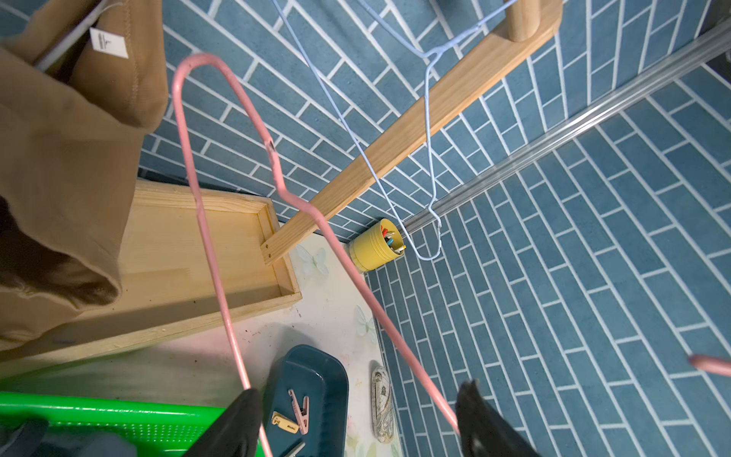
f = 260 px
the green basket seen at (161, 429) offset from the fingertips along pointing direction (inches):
4.5
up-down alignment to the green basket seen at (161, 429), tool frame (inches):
8.9 down
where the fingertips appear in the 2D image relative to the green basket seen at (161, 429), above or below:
above
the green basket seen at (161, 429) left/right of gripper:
left
